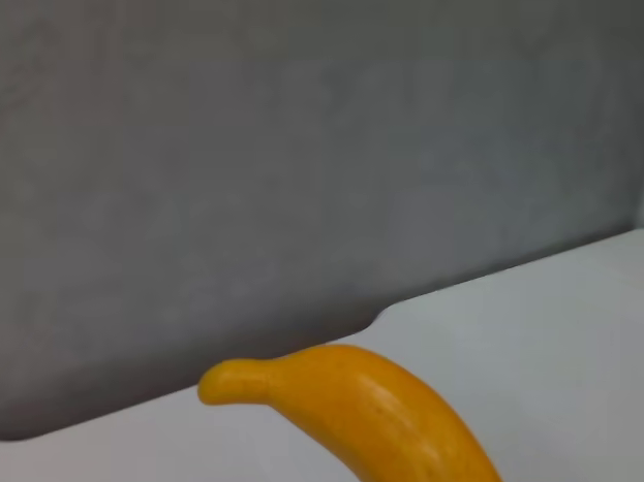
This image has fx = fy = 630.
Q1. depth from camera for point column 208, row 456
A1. 49.3 centimeters

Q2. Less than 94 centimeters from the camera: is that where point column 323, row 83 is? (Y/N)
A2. Y

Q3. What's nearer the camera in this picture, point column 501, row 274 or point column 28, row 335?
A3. Point column 28, row 335

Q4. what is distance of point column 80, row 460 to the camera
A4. 48.9 centimeters

